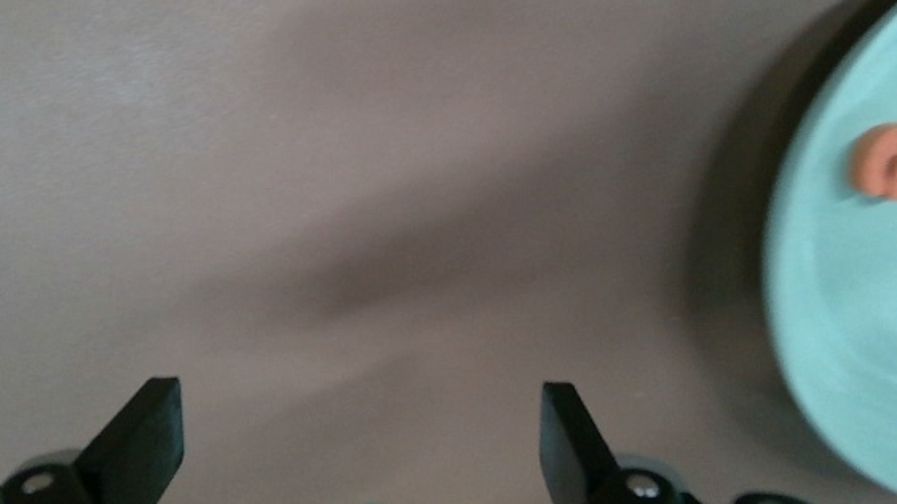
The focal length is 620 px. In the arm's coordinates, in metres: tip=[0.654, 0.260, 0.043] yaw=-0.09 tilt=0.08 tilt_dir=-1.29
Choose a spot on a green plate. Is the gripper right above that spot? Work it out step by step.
Green plate: pixel (853, 329)
Going straight down, the gripper lands at: (370, 321)
Gap right in the picture ≈ 0.166 m
Gap up in the picture ≈ -0.006 m
Picture right, in the arm's axes = (cos(yaw), sin(yaw)) = (cos(-0.09), sin(-0.09)) = (0.996, -0.090)
Picture up, in the arm's axes = (-sin(yaw), cos(yaw)) = (0.090, 0.996)
Move = gap right * picture right + gap up * picture up = 0.166 * (0.996, -0.090) + (-0.006) * (0.090, 0.996) = (0.165, -0.021) m
New position = tip + move = (0.654, 0.260) + (0.165, -0.021) = (0.819, 0.239) m
Length of the move = sqrt(0.165^2 + (-0.021)^2) = 0.166 m
Lined up (within 0.02 m)? 0.166 >= 0.02, so no
